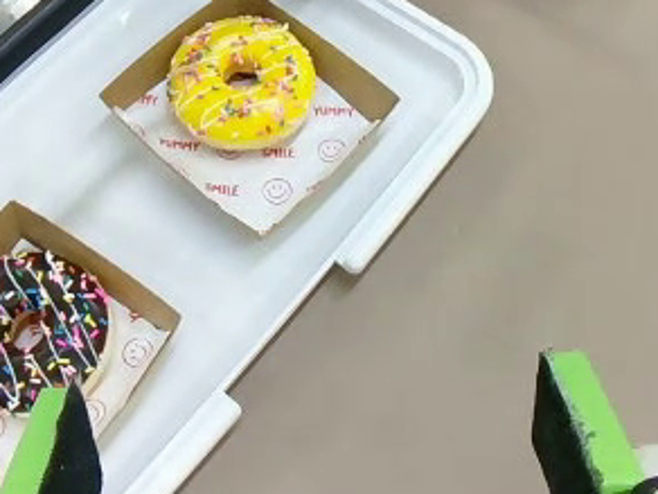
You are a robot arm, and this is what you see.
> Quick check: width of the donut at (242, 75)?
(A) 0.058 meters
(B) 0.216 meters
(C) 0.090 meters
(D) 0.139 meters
C
